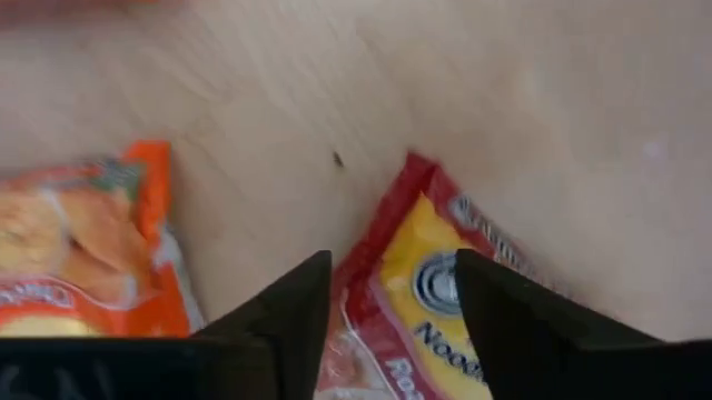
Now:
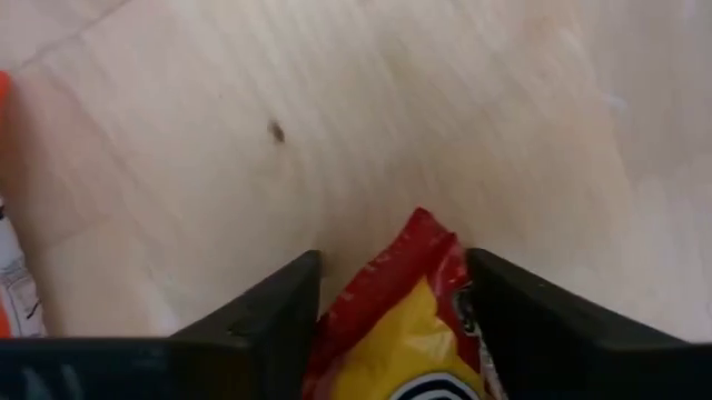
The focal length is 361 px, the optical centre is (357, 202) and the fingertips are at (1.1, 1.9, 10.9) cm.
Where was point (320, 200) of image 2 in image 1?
[369, 198]
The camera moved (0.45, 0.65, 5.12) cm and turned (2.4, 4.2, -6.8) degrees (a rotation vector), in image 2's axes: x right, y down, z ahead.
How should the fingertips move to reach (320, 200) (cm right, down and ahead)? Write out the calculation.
In image 1: (369, 198)
Lens distortion: small
Corrected for the turn = (369, 198) rotated by (-2.4, -4.2, 6.8) degrees = (342, 213)
Parallax in x = 342 - 320 = 22 px
Pixels from centre = 342 - 357 = -15 px
Depth = (focal length * move right - pixels from centre * move ahead) / parallax = (361 * 0.45 - (-15) * 5.12) / 22 = (162.45 - (-76.8)) / 22 = 239.25 / 22 = 10.9 cm
Right of the camera = (x - centre x) * depth / focal length = (320 - 357) * 10.9 / 361 = -1.1 cm
Down from the camera = (y - centre y) * depth / focal length = (200 - 202) * 10.9 / 361 = -0.1 cm
From the fingertips = (right, down, depth) - fingertips = (-1.1, -0.1, 10.9) - (1.1, 1.9, 10.9) = (-2.2, -2.0, 0.0) cm
If I closed now, would that point be between the fingertips? maybe
